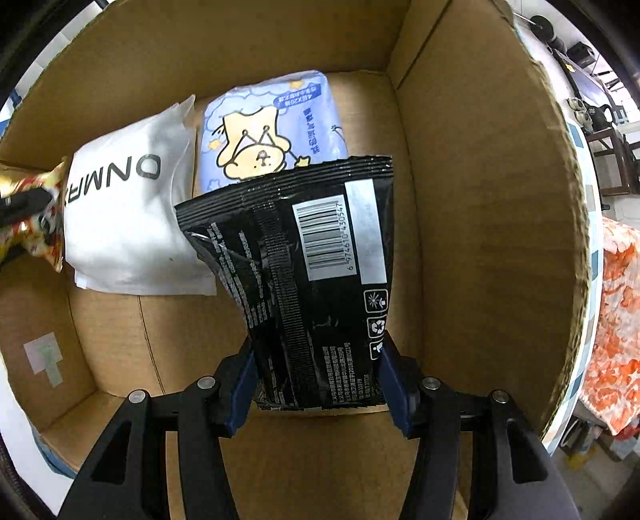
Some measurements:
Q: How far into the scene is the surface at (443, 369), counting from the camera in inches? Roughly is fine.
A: 5
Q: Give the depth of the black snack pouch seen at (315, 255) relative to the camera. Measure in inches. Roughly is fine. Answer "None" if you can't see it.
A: 3
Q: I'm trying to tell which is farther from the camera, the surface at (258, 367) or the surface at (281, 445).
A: surface at (281, 445)
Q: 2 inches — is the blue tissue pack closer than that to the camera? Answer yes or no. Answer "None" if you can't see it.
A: No.
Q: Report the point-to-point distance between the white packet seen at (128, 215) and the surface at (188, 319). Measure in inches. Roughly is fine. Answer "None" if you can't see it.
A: 4
